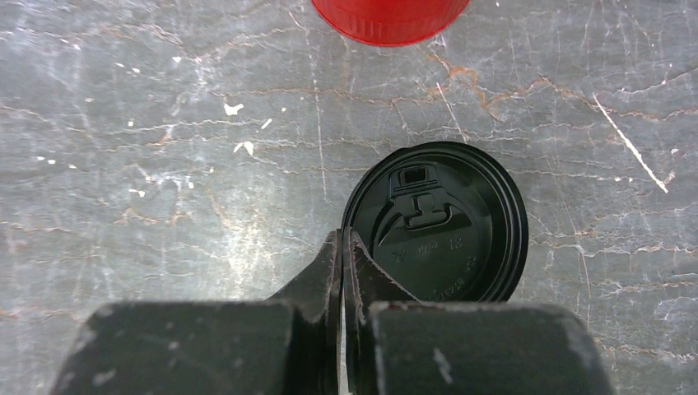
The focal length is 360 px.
Current distance from fingertips to the black lid (cm)?
4.6 centimetres.
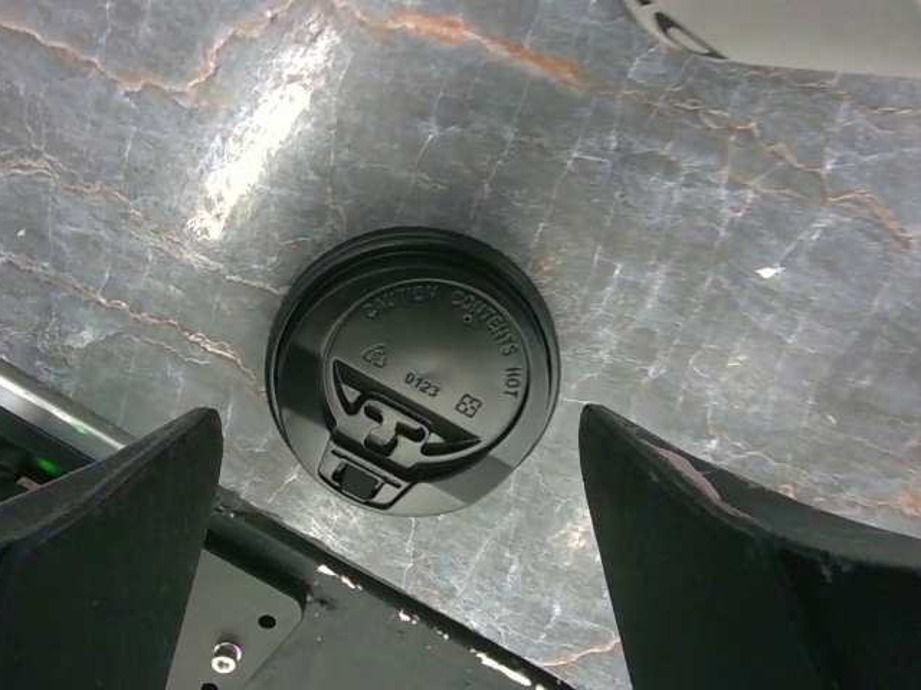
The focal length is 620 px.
Current distance from fingertips to the black lid (cm)?
3.0 centimetres.
